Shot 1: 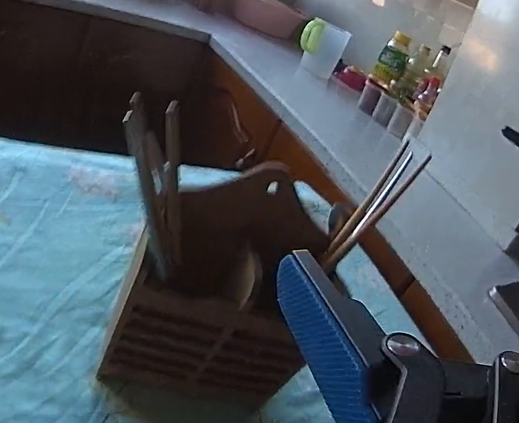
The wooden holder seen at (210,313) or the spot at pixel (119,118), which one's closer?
wooden holder seen at (210,313)
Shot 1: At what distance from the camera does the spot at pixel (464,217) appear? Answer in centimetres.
80.7
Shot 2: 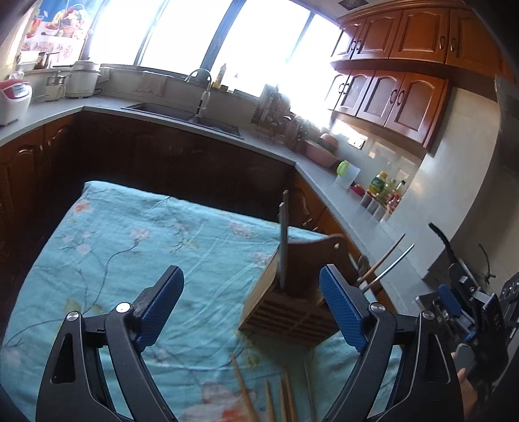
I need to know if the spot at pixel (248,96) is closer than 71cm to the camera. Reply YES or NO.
NO
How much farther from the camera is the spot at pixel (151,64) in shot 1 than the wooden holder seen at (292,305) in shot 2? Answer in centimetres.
93.6
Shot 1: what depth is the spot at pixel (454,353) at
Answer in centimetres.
52.3
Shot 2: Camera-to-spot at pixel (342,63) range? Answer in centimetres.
110.9
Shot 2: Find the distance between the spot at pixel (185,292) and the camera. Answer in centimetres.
29.0
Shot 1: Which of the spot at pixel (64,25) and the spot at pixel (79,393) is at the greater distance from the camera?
spot at pixel (64,25)
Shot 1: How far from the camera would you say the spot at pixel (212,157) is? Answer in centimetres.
111.7
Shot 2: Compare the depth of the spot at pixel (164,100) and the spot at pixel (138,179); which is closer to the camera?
spot at pixel (138,179)
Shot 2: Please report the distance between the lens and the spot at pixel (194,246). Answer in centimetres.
38.2
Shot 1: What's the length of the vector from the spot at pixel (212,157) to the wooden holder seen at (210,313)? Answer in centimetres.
87.9
